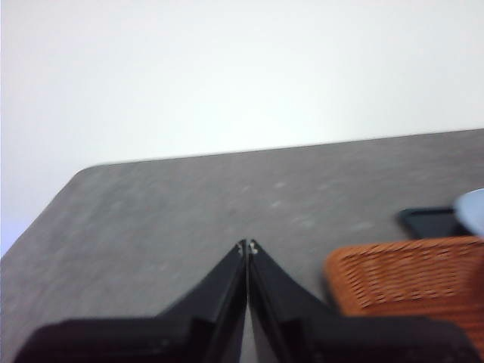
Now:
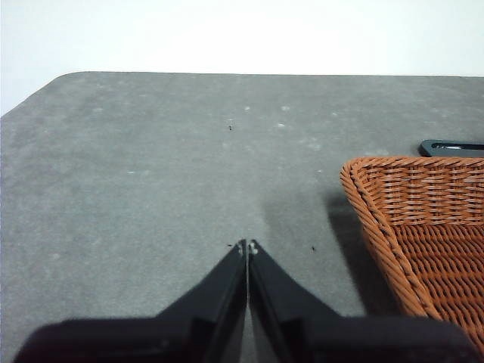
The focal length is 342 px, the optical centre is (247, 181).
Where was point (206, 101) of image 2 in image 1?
[210, 184]
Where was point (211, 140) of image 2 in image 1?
[217, 226]
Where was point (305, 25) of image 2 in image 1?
[291, 106]
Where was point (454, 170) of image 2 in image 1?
[423, 251]
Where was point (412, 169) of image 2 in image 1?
[388, 254]
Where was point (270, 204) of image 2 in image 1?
hidden
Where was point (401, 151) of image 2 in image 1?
[383, 222]
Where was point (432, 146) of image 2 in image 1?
[411, 215]
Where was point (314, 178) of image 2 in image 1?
[309, 258]
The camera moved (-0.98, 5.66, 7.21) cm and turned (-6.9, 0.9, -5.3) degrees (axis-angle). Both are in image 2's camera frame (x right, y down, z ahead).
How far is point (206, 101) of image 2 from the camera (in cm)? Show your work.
Match in image 1: (210, 184)
Lens distortion: small
Corrected for the turn = (210, 184) rotated by (6.9, -0.9, 5.3) degrees = (206, 139)
Parallax in y = 139 − 101 = 38 px
Pixels from centre = 139 − 181 = -42 px
Depth = (focal length × move down − pixels from centre × move ahead) ÷ parallax = (342 × 5.66 − (-42) × 7.21) ÷ 38 = (1935.72 − (-302.82)) ÷ 38 = 2238.54 ÷ 38 = 58.9 cm
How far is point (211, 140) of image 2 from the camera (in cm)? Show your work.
Match in image 1: (217, 226)
Lens distortion: small
Corrected for the turn = (217, 226) rotated by (6.9, -0.9, 5.3) degrees = (210, 181)
Parallax in y = 181 − 140 = 41 px
Pixels from centre = 181 − 181 = 0 px
Depth = (focal length × move down − pixels from centre × move ahead) ÷ parallax = (342 × 5.66 − 0 × 7.21) ÷ 41 = (1935.72 − 0) ÷ 41 = 1935.72 ÷ 41 = 47.2 cm
